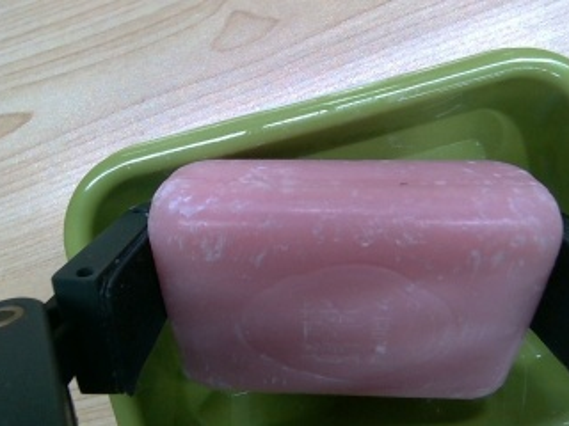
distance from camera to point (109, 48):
4.9 inches.
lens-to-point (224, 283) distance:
2.9 inches.
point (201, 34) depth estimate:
4.8 inches.
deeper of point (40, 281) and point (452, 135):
Point (40, 281).
